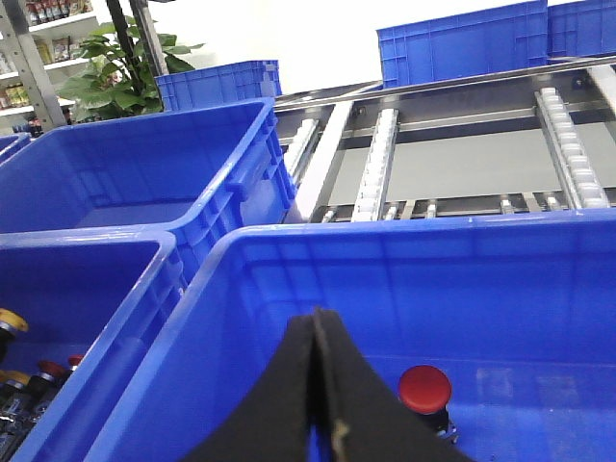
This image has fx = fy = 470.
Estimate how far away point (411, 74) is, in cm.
134.0
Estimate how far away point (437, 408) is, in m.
0.345
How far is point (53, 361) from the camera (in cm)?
57.6
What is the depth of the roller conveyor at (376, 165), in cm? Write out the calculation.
Real span ≈ 4.3 cm
Edge pixels: (365, 163), (390, 169)
Span in pixels = √((390 - 365)² + (169 - 163)²) = 26 px
Distance = focal length × real span / span in pixels = 470 × 4.3 / 26 = 77.7 cm
